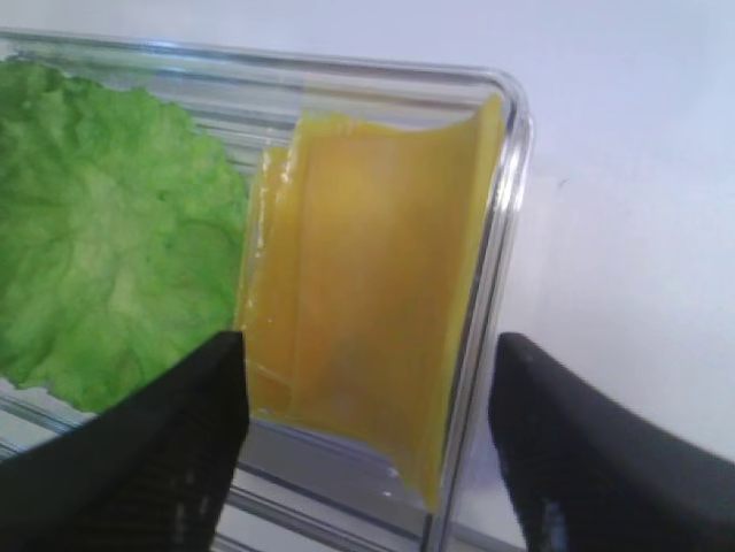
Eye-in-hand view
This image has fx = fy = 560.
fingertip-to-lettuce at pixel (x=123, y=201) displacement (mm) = 90 to the left, then 11 up, then 97 forward
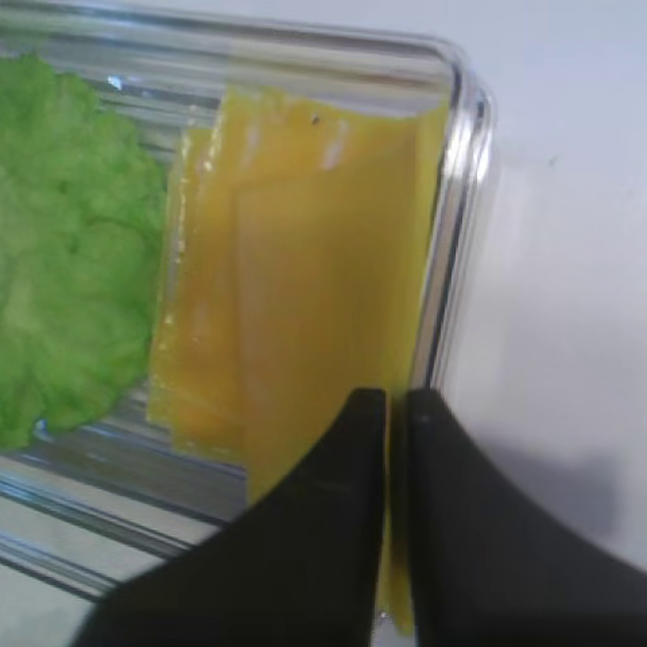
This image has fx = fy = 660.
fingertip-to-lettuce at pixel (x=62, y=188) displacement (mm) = 98 to the left, then 28 up, then 91 forward
